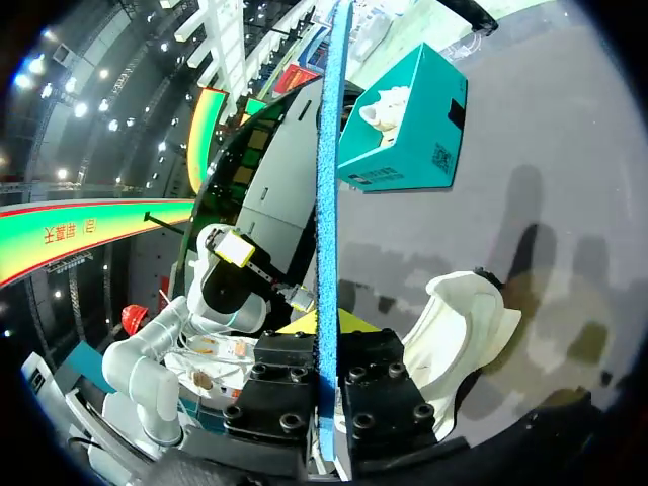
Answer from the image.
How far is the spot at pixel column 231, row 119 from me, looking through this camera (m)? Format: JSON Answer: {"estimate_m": 5.30}
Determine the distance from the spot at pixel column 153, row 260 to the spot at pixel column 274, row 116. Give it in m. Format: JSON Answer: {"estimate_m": 6.08}
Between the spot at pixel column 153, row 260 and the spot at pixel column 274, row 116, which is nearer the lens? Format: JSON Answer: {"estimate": "spot at pixel column 274, row 116"}
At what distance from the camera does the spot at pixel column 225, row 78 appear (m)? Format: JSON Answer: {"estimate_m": 4.97}
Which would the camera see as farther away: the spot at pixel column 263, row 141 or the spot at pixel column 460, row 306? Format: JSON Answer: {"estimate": "spot at pixel column 263, row 141"}
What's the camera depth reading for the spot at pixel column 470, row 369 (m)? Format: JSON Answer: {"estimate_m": 0.16}
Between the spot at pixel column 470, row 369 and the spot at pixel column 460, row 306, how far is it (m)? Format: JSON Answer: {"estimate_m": 0.09}
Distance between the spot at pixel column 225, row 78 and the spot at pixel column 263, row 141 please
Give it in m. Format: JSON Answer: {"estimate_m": 5.30}
